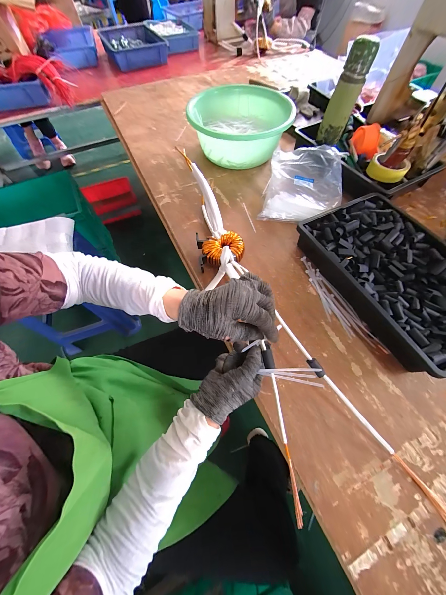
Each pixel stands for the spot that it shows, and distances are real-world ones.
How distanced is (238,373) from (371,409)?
0.244 metres

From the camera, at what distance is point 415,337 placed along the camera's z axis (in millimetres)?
356

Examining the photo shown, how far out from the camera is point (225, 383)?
28.7cm

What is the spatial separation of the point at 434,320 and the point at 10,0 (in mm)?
2151

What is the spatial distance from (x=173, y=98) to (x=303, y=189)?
2.567ft

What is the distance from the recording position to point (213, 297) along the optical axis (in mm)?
255

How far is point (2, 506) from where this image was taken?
0.163 metres

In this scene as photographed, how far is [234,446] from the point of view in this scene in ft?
2.993

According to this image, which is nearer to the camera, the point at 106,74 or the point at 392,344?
the point at 392,344

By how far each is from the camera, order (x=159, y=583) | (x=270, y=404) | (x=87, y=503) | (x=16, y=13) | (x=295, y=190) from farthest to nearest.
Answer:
(x=16, y=13)
(x=159, y=583)
(x=295, y=190)
(x=270, y=404)
(x=87, y=503)

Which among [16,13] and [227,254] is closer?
[227,254]

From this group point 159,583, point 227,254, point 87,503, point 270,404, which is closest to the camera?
point 87,503

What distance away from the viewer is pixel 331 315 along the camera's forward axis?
0.423m

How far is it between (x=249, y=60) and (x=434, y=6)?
0.926 meters

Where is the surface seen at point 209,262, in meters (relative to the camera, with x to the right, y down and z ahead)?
(-0.031, -0.078, 0.458)

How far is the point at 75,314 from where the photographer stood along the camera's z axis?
935 mm

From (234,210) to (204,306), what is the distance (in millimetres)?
414

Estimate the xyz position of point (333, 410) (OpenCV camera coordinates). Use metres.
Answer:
(0.185, 0.189, 0.343)

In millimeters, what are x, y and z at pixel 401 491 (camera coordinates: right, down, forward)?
(256, 278, 293)

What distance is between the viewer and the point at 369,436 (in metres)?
0.326

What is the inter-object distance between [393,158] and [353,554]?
789 millimetres

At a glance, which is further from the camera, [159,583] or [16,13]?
[16,13]

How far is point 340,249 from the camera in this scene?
428 millimetres
